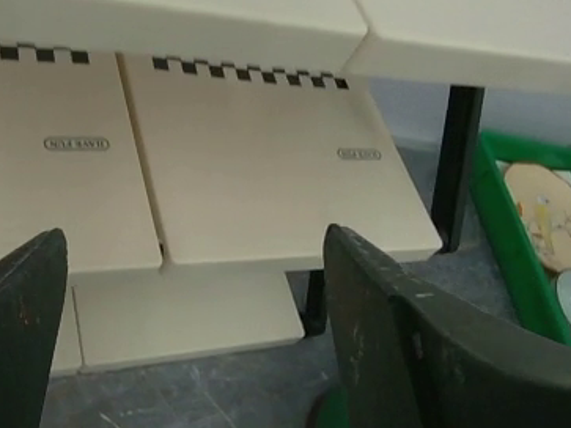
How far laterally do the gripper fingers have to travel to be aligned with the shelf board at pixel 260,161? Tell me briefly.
Something like 0.046m right.
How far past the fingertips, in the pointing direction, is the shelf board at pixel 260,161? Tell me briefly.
Close to 0.208m.
